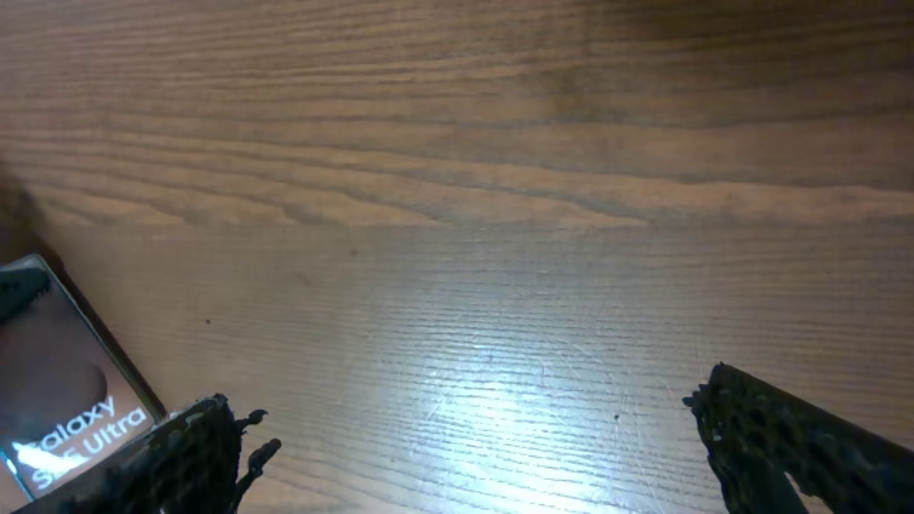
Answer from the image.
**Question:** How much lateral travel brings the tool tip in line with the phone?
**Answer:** left: 26.3 cm

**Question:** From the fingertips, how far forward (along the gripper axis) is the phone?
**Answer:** 17.6 cm

